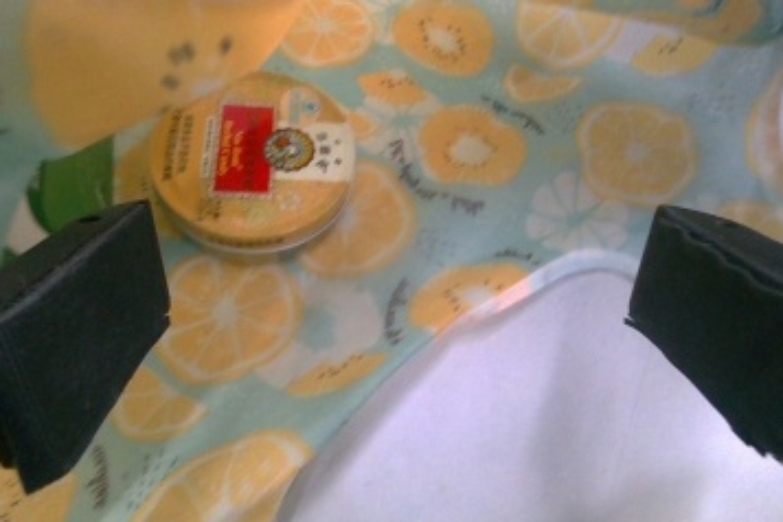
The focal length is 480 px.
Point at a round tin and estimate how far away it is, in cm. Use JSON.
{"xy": [251, 163], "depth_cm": 17.1}
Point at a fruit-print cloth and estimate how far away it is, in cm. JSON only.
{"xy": [472, 132], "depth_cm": 20.1}
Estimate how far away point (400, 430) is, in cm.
15.4
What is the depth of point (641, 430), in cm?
16.4
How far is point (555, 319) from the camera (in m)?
0.176
